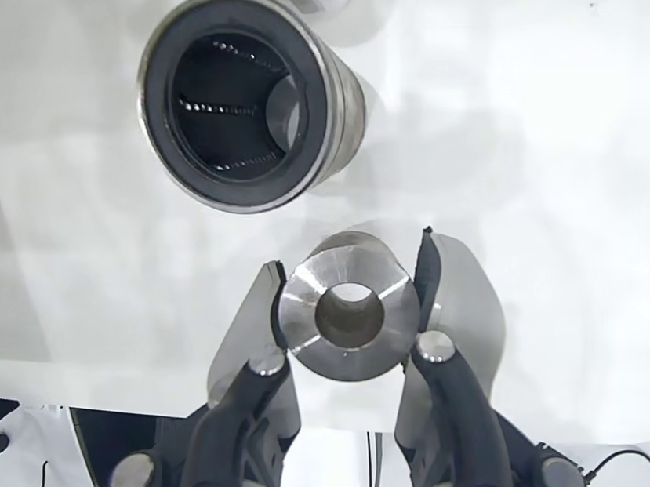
I need the width of the bearing. [cm] Leave out the unit. Answer: 5.2
